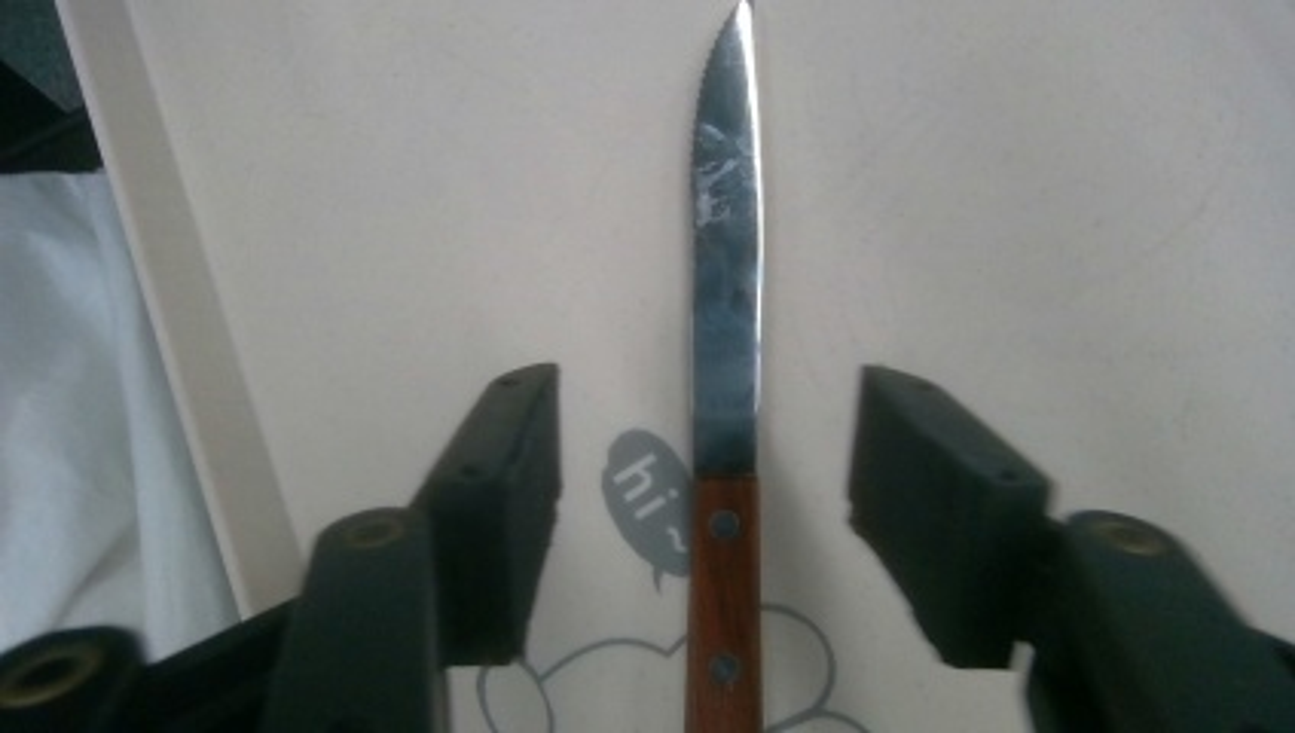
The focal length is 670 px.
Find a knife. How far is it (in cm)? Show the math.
Position in the image: (725, 352)
Opposite edges: (694, 366), (758, 366)
Size in the image = 758 − 694 = 64 px
Actual size ≈ 1.3 cm
Distance from the camera = focal length × actual size ÷ size in the image = 670 × 1.3 ÷ 64 = 13.6 cm
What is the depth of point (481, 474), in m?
0.073
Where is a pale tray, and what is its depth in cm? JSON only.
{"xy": [991, 184], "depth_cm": 14.5}
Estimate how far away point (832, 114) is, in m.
0.149
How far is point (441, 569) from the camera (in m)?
0.071
